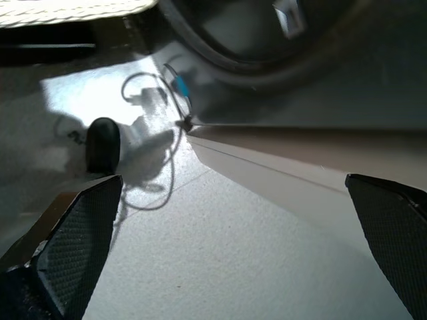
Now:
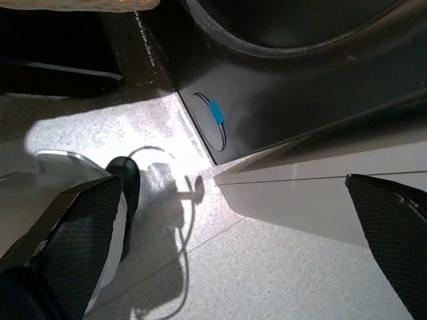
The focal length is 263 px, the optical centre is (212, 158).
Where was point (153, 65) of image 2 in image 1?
[128, 26]
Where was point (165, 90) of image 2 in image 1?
[140, 53]
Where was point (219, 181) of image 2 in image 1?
[189, 139]
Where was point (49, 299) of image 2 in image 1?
on the gripper
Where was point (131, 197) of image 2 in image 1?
[114, 153]
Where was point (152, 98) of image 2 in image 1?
[128, 61]
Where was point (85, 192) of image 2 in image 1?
on the gripper
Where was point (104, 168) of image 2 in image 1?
[88, 127]
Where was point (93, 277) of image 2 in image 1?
on the gripper
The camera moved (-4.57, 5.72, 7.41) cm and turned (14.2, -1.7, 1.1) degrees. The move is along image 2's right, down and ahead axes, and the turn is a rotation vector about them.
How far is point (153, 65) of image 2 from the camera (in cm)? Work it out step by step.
Same point in image 1: (128, 26)
Lens distortion: small
With the camera's turn undone = (128, 26) rotated by (-14.2, 1.7, -1.1) degrees = (141, 102)
Parallax in y = 102 − 65 = 37 px
Pixels from centre = 102 − 158 = -56 px
Depth = (focal length × move down − pixels from centre × move ahead) / parallax = (263 × 5.72 − (-56) × 7.41) / 37 = (1504.36 − (-414.96)) / 37 = 1919.32 / 37 = 51.9 cm
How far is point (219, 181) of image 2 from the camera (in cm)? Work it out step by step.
Same point in image 1: (189, 139)
Lens distortion: small
With the camera's turn undone = (189, 139) rotated by (-14.2, 1.7, -1.1) degrees = (197, 205)
Parallax in y = 205 − 181 = 24 px
Pixels from centre = 205 − 158 = 47 px
Depth = (focal length × move down − pixels from centre × move ahead) / parallax = (263 × 5.72 − 47 × 7.41) / 24 = (1504.36 − 348.27) / 24 = 1156.09 / 24 = 48.2 cm
